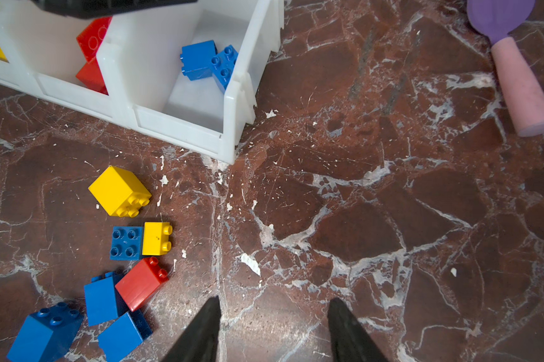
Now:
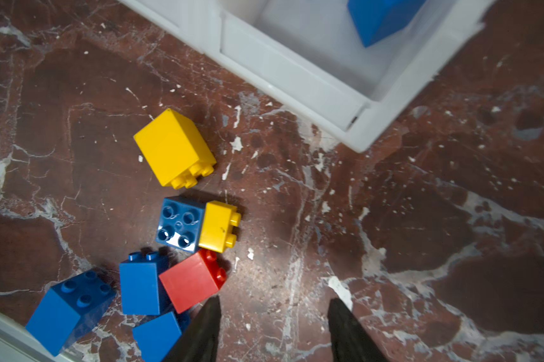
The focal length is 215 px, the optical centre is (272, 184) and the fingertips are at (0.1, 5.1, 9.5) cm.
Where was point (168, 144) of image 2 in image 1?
[111, 187]
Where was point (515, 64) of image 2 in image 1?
[317, 97]
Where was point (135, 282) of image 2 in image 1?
[97, 297]
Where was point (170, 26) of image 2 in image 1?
[107, 118]
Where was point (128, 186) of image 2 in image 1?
[89, 228]
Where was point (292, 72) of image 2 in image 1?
[179, 129]
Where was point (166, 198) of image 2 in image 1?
[116, 226]
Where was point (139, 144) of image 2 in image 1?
[92, 192]
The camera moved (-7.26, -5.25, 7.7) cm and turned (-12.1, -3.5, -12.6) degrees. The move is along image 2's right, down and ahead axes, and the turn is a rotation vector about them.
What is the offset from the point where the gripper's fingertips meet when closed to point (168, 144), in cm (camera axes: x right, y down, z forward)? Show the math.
Same point in image 1: (111, 187)
Lens distortion: small
Corrected for the turn = (111, 187) rotated by (12.1, 3.5, 12.6) degrees = (133, 108)
Parallax in y = 108 - 144 = -36 px
Pixels from centre = 108 - 184 = -76 px
Depth = (focal length × move down - pixels from centre × move ahead) / parallax = (215 × (-5.25) - (-76) × 7.7) / (-36) = (-1128.75 - (-585.2)) / (-36) = -543.55 / (-36) = 15.1 cm
Right of the camera ≈ -7.3 cm
Down from the camera ≈ -2.6 cm
From the fingertips = (right, down, depth) - fingertips = (-7.3, -2.6, 15.1) - (0.1, 5.1, 9.5) = (-7.4, -7.7, 5.6) cm
Would the fingertips close on that exact spot? no
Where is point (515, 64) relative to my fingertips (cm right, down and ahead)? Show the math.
Same point in image 1: (317, 97)
Lens distortion: small
Corrected for the turn = (317, 97) rotated by (12.1, 3.5, 12.6) degrees = (363, 52)
Parallax in x = 363 - 515 = -152 px
Pixels from centre = 363 - 272 = 91 px
Depth = (focal length × move right - pixels from centre × move ahead) / parallax = (215 × (-7.26) - 91 × 7.7) / (-152) = (-1560.9 - 700.7) / (-152) = -2261.6 / (-152) = 14.9 cm
Right of the camera ≈ 16.9 cm
Down from the camera ≈ -7.8 cm
From the fingertips = (right, down, depth) - fingertips = (16.9, -7.8, 14.9) - (0.1, 5.1, 9.5) = (16.8, -12.9, 5.4) cm
Would the fingertips close on that exact spot? no
